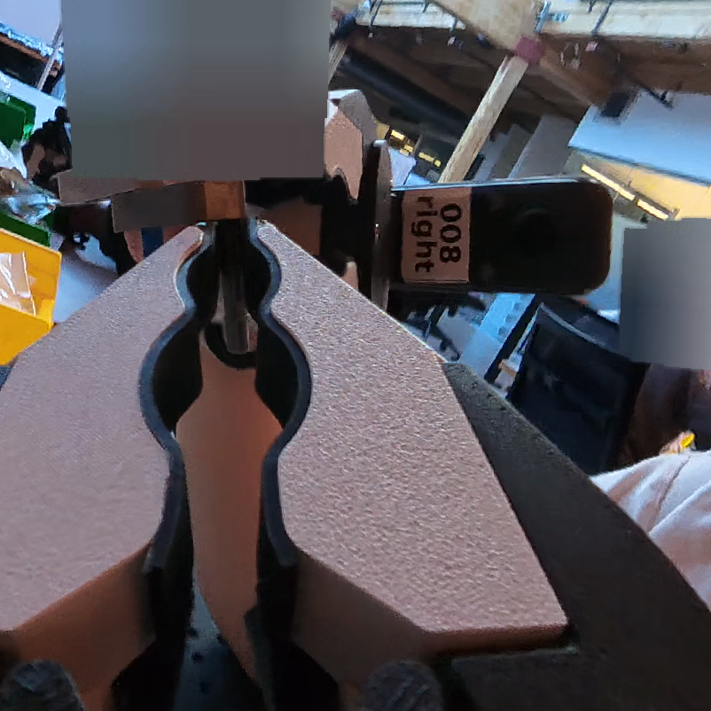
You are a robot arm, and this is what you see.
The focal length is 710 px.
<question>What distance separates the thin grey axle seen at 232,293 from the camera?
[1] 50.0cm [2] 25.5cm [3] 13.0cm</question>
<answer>[3] 13.0cm</answer>
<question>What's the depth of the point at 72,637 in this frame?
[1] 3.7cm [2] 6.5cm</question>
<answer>[2] 6.5cm</answer>
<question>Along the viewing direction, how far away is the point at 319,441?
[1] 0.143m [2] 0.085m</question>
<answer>[2] 0.085m</answer>
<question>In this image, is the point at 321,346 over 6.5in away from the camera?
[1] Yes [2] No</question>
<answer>[2] No</answer>
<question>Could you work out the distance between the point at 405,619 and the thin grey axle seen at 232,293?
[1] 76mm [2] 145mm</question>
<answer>[1] 76mm</answer>
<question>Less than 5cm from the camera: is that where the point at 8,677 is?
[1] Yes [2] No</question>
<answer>[2] No</answer>
